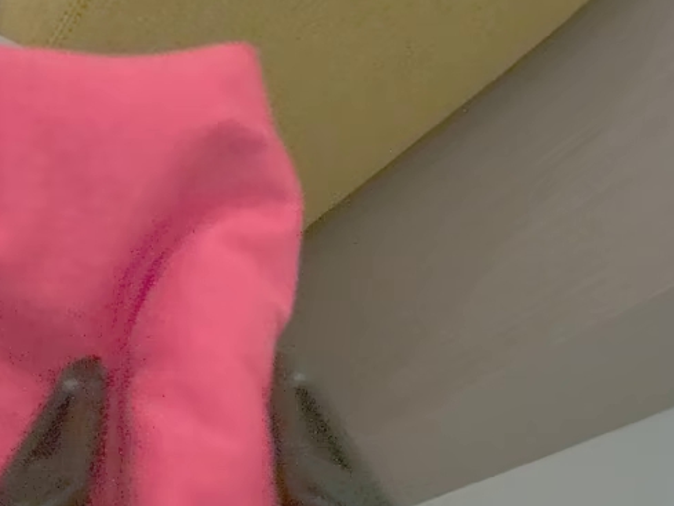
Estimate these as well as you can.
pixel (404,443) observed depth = 574 millimeters
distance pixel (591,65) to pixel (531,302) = 157 millimeters
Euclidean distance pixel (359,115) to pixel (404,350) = 177 millimeters
